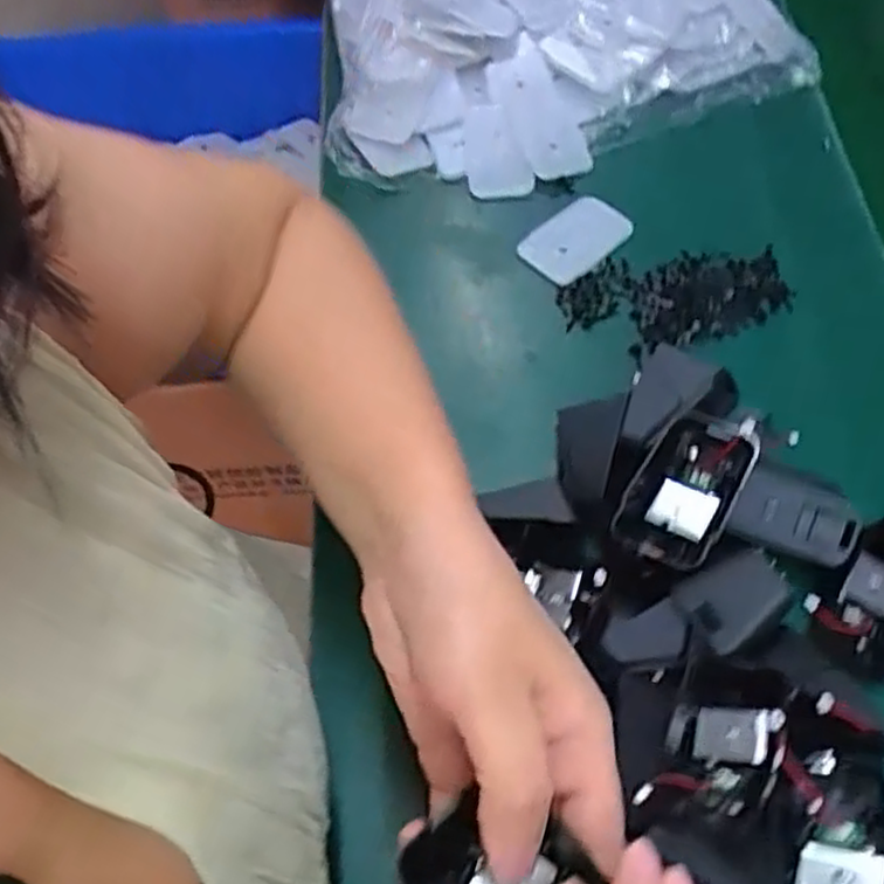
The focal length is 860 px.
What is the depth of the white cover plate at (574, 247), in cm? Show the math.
Endpoints: (536, 272), (612, 207)
True size ~ 6.3 cm
Size in pixels = sqrt((612 - 536)**2 + (272 - 207)**2) = 100 px
Distance = focal length * true size / size in pixels = 860 * 6.3 / 100 = 54.2 cm
